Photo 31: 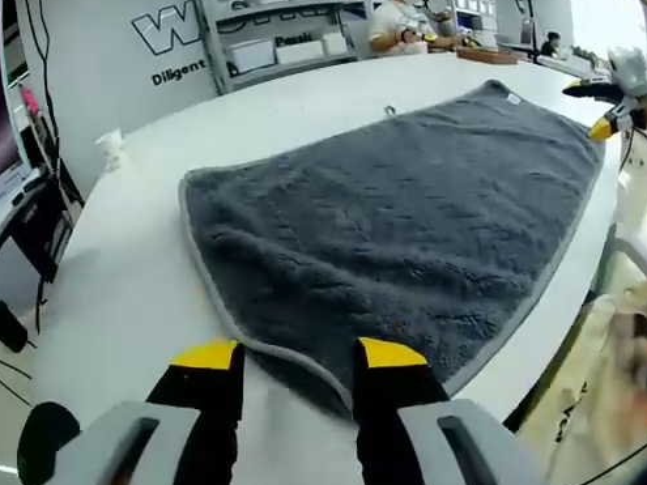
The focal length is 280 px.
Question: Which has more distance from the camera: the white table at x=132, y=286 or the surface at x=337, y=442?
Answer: Measured from the camera, the farther of the surface at x=337, y=442 and the white table at x=132, y=286 is the white table at x=132, y=286.

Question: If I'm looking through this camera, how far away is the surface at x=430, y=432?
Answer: Measured from the camera, the surface at x=430, y=432 is 5.2 cm away.

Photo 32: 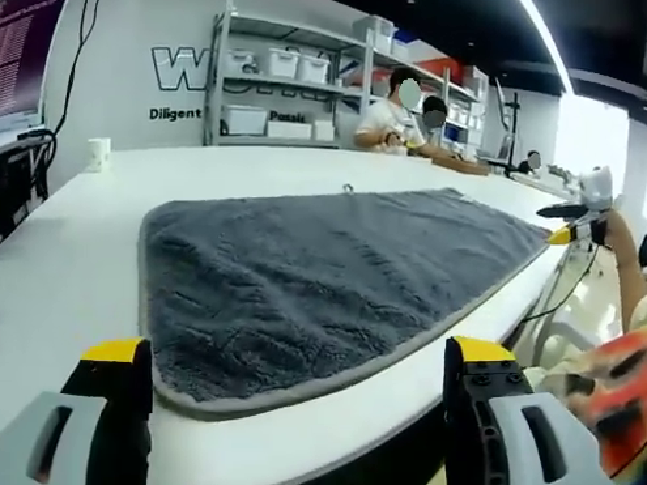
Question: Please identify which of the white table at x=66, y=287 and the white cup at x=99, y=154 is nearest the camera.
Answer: Of the white table at x=66, y=287 and the white cup at x=99, y=154, nearest the camera position is the white table.

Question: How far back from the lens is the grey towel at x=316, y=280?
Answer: In camera coordinates, the grey towel at x=316, y=280 has a depth of 22.5 cm.

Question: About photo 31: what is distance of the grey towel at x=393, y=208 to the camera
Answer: The estimated depth of the grey towel at x=393, y=208 from the camera is 23.8 cm.

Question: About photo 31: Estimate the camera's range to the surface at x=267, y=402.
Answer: The estimated depth of the surface at x=267, y=402 from the camera is 13.3 cm.

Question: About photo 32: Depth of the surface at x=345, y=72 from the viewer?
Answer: Judging by eye, the surface at x=345, y=72 is 297.6 cm from the camera.

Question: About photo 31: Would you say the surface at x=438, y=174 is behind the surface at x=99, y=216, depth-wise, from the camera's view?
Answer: no

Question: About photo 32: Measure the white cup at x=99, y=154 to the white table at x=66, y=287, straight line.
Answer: The 3D distance between the white cup at x=99, y=154 and the white table at x=66, y=287 comes to 53.9 cm.

